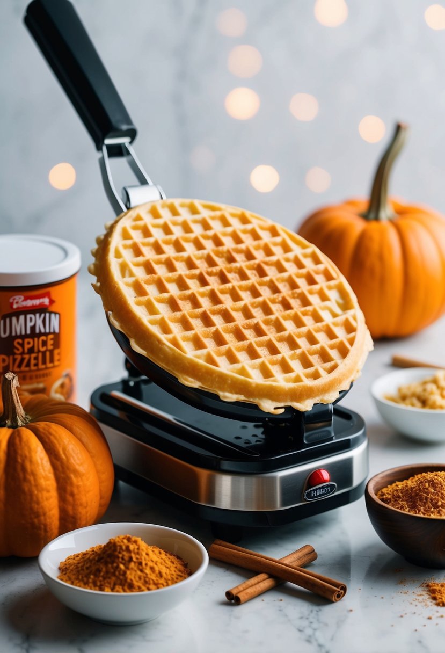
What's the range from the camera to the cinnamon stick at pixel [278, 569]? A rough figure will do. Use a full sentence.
The estimated depth of the cinnamon stick at pixel [278, 569] from the camera is 817 mm.

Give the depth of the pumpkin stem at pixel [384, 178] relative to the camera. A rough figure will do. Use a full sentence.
The pumpkin stem at pixel [384, 178] has a depth from the camera of 1305 mm.

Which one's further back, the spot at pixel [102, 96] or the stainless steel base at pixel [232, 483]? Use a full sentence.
Of the spot at pixel [102, 96] and the stainless steel base at pixel [232, 483], the camera is farther from the spot at pixel [102, 96].

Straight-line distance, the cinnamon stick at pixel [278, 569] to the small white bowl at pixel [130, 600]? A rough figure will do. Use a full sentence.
The 3D distance between the cinnamon stick at pixel [278, 569] and the small white bowl at pixel [130, 600] comes to 116 mm.

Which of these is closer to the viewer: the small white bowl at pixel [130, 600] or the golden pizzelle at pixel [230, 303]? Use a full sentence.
Of the two, the small white bowl at pixel [130, 600] and the golden pizzelle at pixel [230, 303], the one nearest the camera is the small white bowl.

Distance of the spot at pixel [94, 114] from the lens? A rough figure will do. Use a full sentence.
Along the camera's viewing axis, the spot at pixel [94, 114] is 979 mm out.

